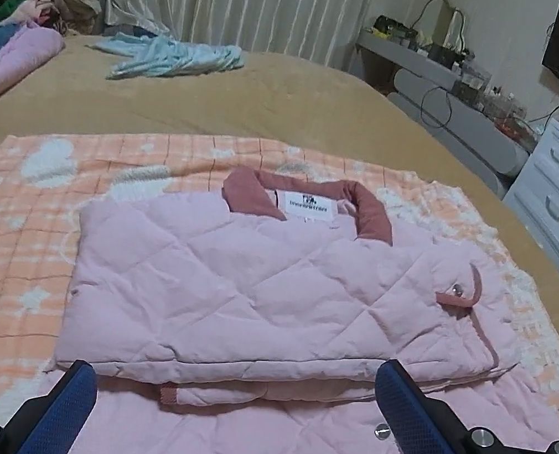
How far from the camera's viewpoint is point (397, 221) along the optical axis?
51.0cm

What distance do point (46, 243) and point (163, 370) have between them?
0.779ft

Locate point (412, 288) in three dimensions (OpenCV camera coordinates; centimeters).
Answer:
(13.5, 5.8, 32.2)

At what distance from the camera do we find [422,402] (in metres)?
0.082

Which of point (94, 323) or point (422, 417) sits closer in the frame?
point (422, 417)

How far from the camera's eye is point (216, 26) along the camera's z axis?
2231mm

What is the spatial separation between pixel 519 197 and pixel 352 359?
159.7 centimetres

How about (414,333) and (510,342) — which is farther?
(510,342)

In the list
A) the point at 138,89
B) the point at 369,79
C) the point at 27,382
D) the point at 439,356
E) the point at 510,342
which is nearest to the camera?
the point at 27,382

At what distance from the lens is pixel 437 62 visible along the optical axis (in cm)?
206.9

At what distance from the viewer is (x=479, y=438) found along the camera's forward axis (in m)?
0.062

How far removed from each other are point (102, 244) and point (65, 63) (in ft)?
3.256

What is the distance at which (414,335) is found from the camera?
0.947 ft

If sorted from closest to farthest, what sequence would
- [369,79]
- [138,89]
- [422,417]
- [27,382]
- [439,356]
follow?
[422,417], [27,382], [439,356], [138,89], [369,79]

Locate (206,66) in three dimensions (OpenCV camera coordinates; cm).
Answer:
(-20.8, -50.2, 95.2)

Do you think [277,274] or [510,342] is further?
[510,342]

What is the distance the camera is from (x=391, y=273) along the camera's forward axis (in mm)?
321

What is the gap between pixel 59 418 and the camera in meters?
0.068

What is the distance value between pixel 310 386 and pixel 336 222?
26.8cm

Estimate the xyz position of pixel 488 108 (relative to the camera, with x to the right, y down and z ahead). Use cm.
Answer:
(130.7, -76.7, 173.0)

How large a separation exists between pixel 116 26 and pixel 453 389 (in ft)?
8.303

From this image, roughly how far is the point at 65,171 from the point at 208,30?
2298 mm

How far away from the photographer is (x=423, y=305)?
1.030ft
